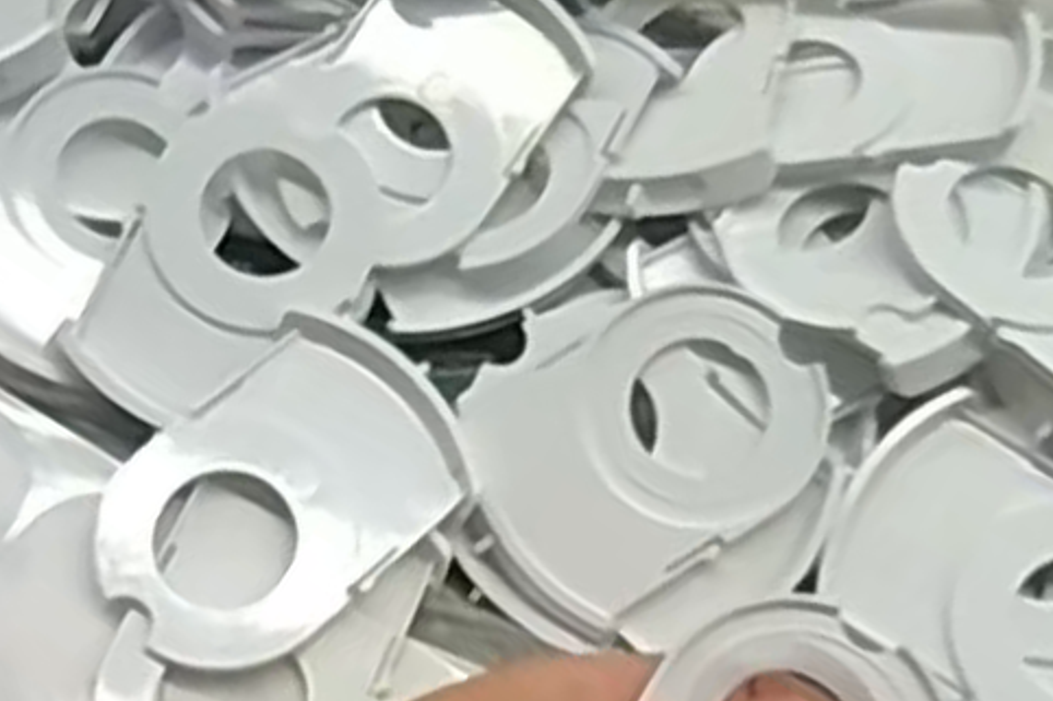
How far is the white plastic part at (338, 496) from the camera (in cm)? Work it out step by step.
Endpoints: (148, 645), (438, 394)
Actual size ≈ 8.2 cm
Size in the image = √((438 − 148)² + (645 − 394)²) = 384 px
Focal length ≈ 1560 px
Depth = focal length × actual size ÷ size in the image = 1560 × 8.2 ÷ 384 = 33.3 cm
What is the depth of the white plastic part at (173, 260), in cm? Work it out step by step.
Endpoints: (317, 128), (156, 427)
Actual size ≈ 7.7 cm
Size in the image = √((317 − 156)² + (427 − 128)²) = 340 px
Depth = focal length × actual size ÷ size in the image = 1560 × 7.7 ÷ 340 = 35.3 cm
